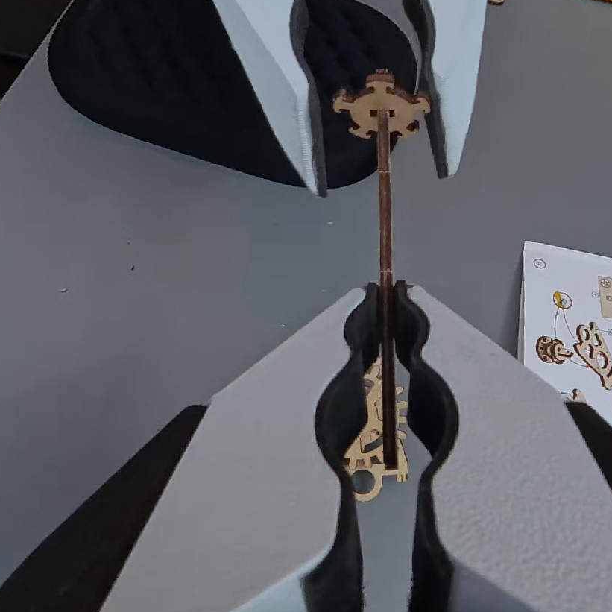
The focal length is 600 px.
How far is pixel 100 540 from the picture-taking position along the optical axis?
7.7cm

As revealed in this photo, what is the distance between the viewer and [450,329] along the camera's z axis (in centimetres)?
11.1

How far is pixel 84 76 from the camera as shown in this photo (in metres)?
0.33

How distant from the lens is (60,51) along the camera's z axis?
33.3 centimetres

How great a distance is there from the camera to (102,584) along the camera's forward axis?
71 millimetres

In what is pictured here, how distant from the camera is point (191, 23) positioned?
34.1cm

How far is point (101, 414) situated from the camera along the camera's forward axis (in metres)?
0.27

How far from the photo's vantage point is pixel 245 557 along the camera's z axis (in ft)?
0.23

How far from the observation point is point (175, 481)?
0.08 meters
